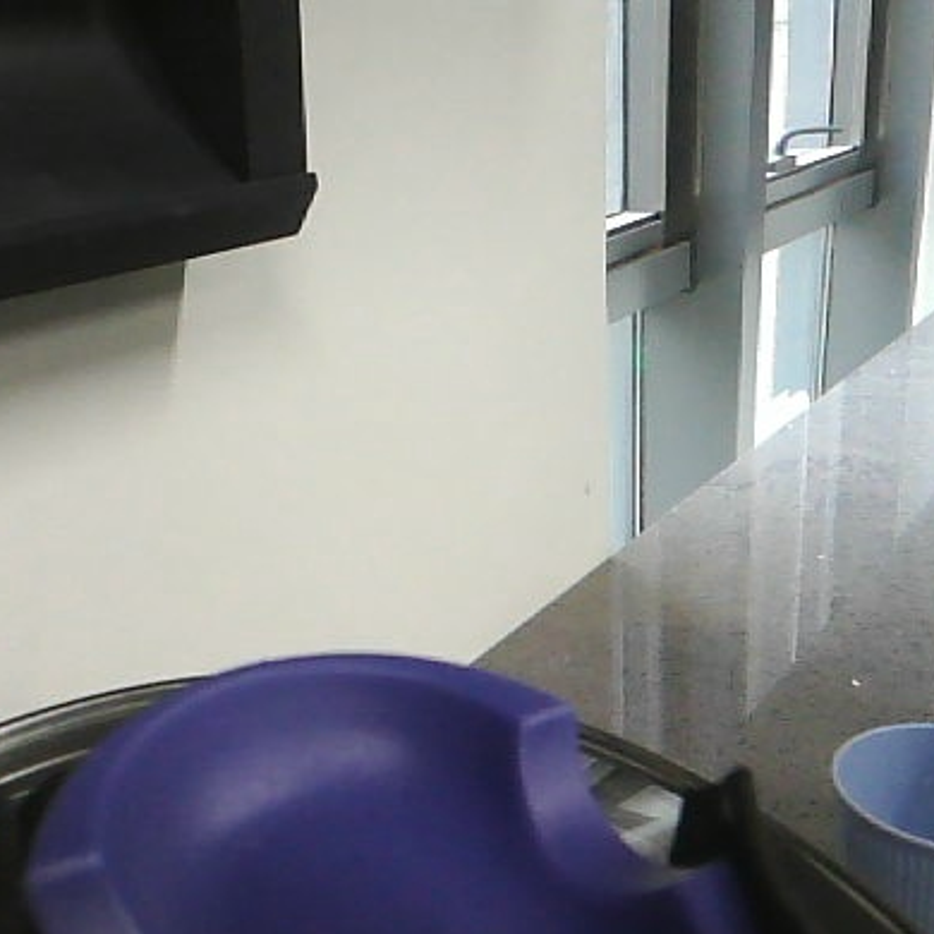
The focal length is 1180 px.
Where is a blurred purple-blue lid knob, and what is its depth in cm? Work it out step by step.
Location: (393, 920)
Endpoints: (27, 901), (743, 901)
Size in the image = 743 − 27 = 716 px
True size ≈ 5.5 cm
Depth = focal length × true size ÷ size in the image = 1180 × 5.5 ÷ 716 = 9.1 cm
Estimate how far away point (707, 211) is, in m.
1.727
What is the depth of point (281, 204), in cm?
45.8
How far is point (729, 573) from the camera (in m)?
0.843
